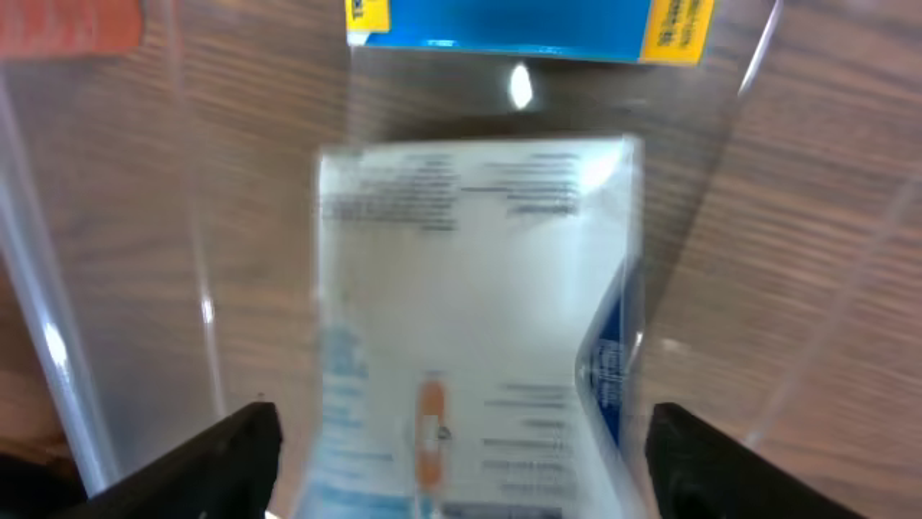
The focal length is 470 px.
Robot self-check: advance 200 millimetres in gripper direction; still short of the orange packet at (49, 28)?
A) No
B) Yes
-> A) No
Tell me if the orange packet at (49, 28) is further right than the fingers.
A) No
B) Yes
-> A) No
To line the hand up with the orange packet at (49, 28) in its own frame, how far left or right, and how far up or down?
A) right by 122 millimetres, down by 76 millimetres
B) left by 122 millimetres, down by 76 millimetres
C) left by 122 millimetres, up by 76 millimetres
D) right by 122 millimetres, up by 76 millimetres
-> C) left by 122 millimetres, up by 76 millimetres
